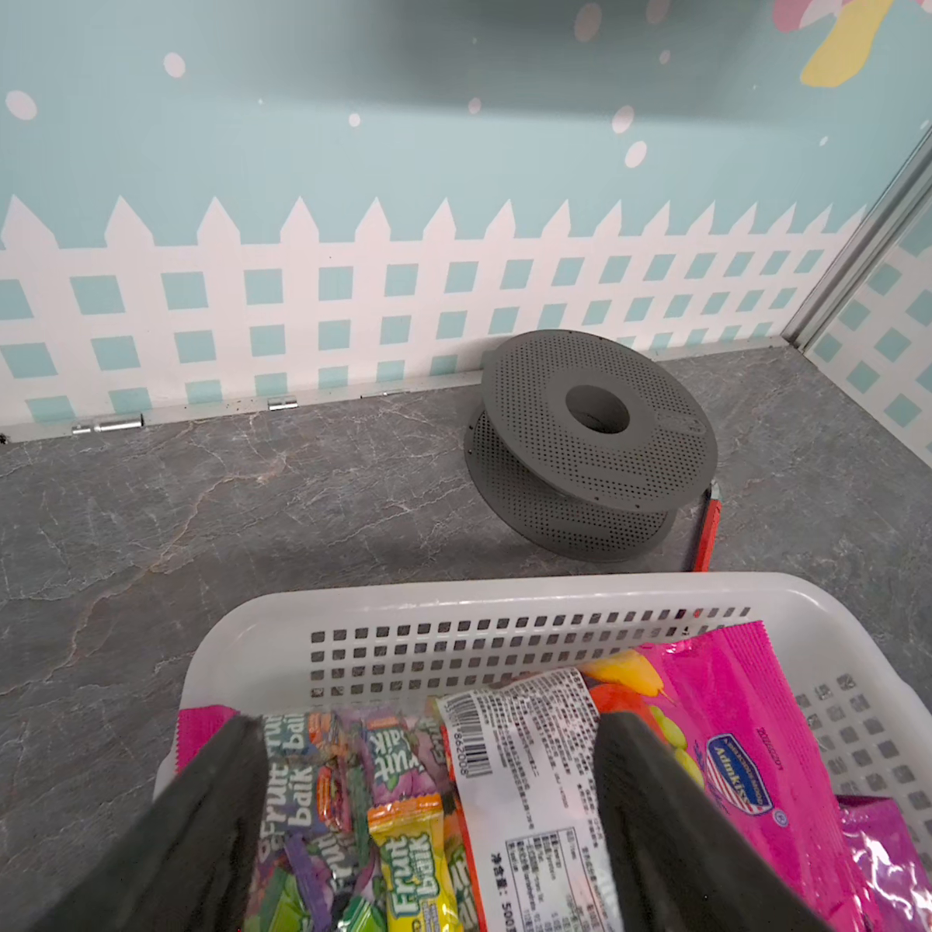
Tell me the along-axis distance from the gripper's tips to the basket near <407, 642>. About 13.1 centimetres.
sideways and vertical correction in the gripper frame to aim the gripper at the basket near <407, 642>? 0.8 centimetres left and 11.0 centimetres down.
